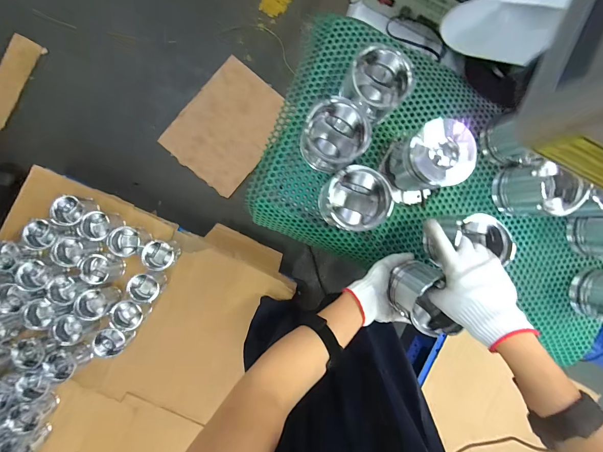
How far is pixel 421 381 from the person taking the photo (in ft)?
3.909

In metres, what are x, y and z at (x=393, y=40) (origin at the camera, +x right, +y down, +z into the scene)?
(0.163, -0.330, 0.508)

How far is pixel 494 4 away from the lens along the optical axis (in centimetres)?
37.5

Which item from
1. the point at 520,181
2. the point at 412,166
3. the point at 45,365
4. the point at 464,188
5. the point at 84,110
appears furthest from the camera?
the point at 84,110

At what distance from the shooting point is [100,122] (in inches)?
51.86

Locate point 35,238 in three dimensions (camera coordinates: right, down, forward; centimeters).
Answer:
(-81.8, 3.7, 87.8)

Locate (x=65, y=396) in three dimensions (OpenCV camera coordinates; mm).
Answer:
(-785, 565, 949)

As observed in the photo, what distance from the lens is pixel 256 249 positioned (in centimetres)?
112.7

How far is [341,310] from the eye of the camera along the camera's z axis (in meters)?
0.429

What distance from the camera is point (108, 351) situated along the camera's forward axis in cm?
89.4

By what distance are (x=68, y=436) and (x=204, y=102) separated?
1.321 m

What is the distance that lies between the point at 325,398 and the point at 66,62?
1.624m

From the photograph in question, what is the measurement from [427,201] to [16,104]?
1601 mm

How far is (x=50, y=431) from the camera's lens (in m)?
0.920

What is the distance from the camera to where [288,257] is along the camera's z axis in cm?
128.3

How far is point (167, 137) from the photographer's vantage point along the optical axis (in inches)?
47.60

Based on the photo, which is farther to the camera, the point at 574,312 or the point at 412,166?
the point at 574,312

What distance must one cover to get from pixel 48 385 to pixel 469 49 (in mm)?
1344

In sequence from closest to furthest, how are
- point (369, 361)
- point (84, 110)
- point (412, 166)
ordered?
point (412, 166)
point (369, 361)
point (84, 110)

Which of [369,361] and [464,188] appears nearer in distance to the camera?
[464,188]

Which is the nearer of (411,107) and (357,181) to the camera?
(357,181)

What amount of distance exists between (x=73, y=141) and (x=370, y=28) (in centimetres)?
136.1

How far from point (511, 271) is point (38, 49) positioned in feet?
5.935
